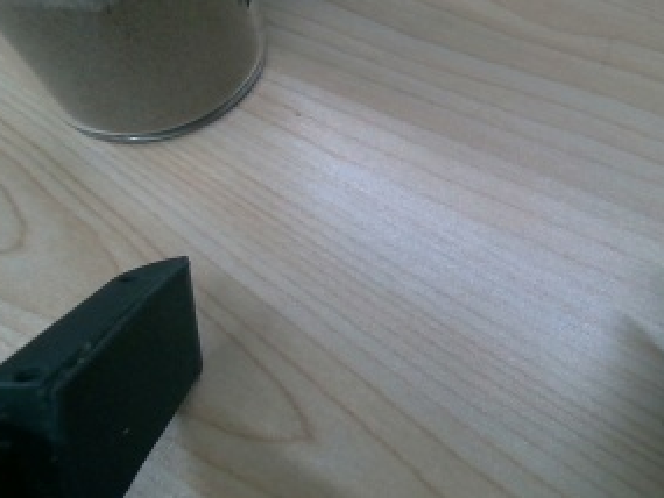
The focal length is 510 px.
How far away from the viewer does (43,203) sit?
0.588ft

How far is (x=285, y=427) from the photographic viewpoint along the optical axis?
137 millimetres

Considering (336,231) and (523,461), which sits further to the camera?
(336,231)

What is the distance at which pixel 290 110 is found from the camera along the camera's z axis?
0.189 m

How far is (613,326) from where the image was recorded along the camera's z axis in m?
0.140

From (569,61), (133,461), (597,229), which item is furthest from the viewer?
(569,61)

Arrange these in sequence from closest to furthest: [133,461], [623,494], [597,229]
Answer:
[133,461], [623,494], [597,229]

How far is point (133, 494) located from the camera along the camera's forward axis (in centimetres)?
13.3

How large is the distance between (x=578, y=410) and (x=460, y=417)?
1.27 inches

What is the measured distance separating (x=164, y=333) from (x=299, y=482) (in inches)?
2.54

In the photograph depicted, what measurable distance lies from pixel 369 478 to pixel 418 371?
3.0 centimetres

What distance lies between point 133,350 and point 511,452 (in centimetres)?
9.8

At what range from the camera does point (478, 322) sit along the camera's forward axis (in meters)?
0.145

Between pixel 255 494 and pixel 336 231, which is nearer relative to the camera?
pixel 255 494

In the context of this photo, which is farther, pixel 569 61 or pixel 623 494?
pixel 569 61

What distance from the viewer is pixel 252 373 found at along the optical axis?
145 millimetres

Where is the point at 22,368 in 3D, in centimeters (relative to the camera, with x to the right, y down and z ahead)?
(-3.7, 1.4, 6.5)

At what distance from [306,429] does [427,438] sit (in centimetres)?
3.2

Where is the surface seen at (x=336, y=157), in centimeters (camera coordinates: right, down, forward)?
(0.2, -3.2, 17.7)

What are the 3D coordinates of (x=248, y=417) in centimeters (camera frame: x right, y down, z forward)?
(-2.2, 4.5, 13.9)

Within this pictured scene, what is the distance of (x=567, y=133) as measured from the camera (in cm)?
17.3

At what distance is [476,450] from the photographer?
5.08 inches

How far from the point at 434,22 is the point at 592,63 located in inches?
2.60
